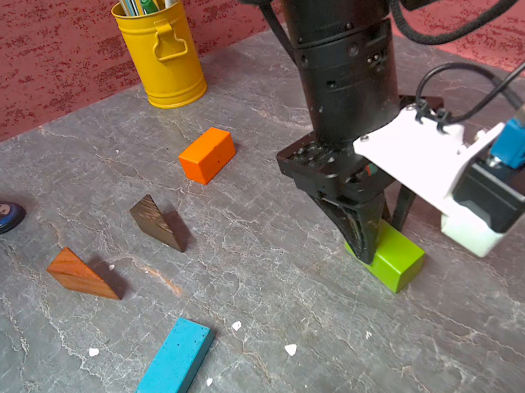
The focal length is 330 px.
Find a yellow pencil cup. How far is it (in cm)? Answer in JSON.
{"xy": [158, 37], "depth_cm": 42.0}
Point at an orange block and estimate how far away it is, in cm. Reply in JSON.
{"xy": [209, 153], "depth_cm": 36.7}
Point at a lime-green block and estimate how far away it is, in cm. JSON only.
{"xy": [398, 258], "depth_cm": 25.5}
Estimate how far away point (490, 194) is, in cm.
15.4
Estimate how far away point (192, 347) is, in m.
0.242
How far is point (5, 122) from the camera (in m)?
0.537
